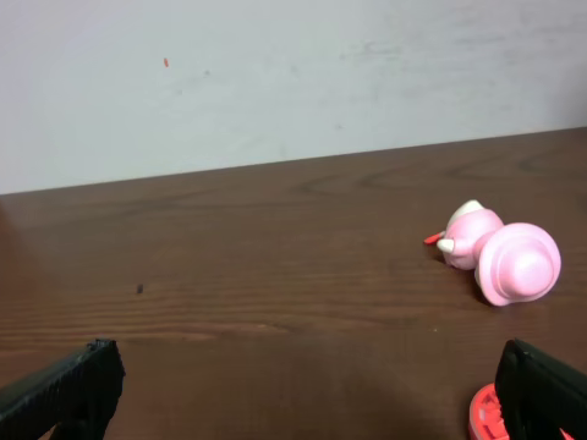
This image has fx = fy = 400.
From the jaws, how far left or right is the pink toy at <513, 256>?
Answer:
Measured sideways from the fingers, the position of the pink toy at <513, 256> is 15.6 cm to the right.
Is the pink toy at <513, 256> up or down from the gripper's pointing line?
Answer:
For pointing at the pink toy at <513, 256>, the required vertical shift in gripper coordinates is down.
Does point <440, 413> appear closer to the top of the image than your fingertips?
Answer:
No.
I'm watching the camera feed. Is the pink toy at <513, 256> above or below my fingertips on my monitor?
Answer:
The pink toy at <513, 256> appears above the fingertips in the camera image.
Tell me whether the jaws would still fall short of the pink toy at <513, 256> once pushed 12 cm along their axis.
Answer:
Yes
